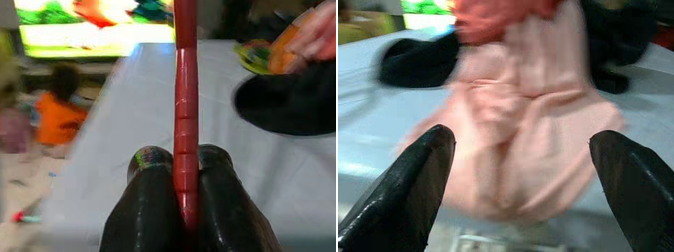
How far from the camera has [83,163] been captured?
9.18 inches

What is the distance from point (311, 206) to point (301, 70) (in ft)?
0.860

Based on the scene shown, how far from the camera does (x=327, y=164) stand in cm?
23.8

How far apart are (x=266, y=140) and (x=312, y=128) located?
5.4 cm

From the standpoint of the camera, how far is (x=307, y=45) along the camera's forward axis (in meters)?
0.402

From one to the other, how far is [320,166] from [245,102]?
130 millimetres

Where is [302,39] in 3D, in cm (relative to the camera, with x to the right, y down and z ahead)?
(18.4, -11.9, 41.1)

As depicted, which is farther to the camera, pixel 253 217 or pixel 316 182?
pixel 316 182

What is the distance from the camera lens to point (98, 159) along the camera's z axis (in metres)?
0.240

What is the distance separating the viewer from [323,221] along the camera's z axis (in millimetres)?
179

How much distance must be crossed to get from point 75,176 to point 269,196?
14.1 cm

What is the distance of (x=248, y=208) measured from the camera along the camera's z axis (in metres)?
0.063

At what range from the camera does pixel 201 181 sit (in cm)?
7.1

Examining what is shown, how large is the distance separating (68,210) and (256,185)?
0.433 ft

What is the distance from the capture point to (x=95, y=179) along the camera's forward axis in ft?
0.705

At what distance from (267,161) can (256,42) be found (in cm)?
38.2

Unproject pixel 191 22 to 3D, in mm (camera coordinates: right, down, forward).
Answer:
(7, -32, 92)

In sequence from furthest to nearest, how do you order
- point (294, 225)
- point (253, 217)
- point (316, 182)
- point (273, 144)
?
1. point (273, 144)
2. point (316, 182)
3. point (294, 225)
4. point (253, 217)

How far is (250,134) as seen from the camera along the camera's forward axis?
28.4 centimetres

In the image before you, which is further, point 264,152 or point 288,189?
point 264,152

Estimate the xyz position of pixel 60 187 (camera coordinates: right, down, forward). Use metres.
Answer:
(-0.078, 0.044, 0.206)

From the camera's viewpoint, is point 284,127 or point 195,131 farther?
point 284,127

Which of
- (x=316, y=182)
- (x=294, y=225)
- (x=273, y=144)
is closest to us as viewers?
(x=294, y=225)
